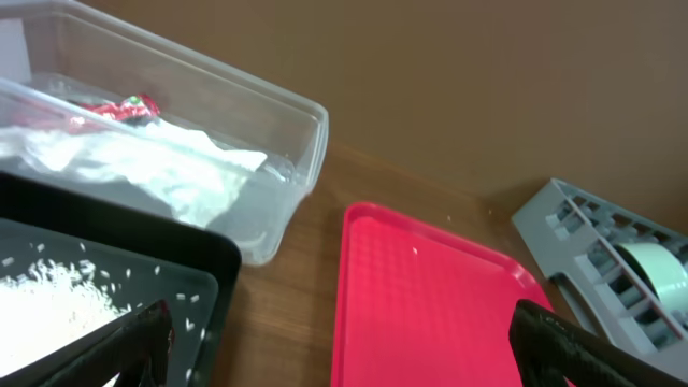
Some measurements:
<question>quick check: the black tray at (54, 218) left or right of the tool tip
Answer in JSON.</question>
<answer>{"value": "left"}</answer>
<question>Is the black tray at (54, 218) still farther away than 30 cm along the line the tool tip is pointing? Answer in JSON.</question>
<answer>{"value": false}</answer>
